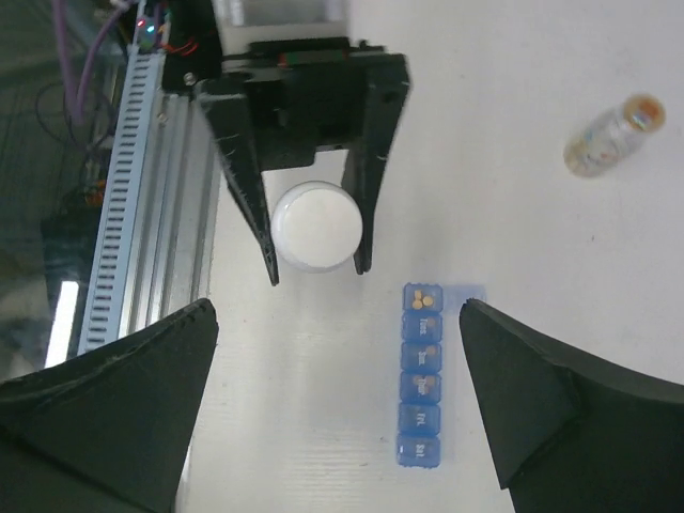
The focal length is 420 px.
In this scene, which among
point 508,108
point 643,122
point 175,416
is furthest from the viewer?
point 508,108

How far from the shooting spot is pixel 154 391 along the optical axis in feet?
0.327

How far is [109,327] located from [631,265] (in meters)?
0.555

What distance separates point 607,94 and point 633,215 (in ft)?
0.493

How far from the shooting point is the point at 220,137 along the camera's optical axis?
20.1 cm

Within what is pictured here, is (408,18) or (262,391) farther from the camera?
(408,18)

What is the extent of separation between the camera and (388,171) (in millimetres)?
464

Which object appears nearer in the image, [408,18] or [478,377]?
[478,377]

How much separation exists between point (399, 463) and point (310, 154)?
28.7cm

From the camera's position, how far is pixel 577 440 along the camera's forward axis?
0.256ft

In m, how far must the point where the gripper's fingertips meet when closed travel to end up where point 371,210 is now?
0.108

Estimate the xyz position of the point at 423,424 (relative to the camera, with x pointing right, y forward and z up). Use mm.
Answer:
(75, 386, -154)

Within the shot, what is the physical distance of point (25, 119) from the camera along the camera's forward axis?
483 millimetres

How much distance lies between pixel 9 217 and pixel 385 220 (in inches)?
16.30

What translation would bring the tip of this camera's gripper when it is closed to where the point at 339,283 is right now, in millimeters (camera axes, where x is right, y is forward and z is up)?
(-3, 287, -8)

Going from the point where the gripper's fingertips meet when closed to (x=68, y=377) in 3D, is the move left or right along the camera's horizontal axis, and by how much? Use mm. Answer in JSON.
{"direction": "left", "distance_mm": 51}

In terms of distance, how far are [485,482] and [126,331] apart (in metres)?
0.387

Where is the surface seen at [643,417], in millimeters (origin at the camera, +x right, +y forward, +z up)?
(44, 61, -23)

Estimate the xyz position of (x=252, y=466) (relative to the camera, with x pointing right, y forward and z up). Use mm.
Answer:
(-87, 398, -199)

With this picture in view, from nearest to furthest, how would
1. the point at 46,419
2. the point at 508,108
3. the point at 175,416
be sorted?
1. the point at 46,419
2. the point at 175,416
3. the point at 508,108

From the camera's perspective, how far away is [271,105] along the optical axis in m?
0.224

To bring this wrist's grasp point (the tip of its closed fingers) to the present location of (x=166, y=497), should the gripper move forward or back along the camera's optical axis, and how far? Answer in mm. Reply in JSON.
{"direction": "back", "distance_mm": 42}

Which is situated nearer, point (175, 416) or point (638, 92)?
point (175, 416)

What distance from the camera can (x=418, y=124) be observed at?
1.565ft

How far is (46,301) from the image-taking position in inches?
17.05

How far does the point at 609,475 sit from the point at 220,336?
396mm

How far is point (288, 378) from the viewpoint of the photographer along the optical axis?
415 millimetres
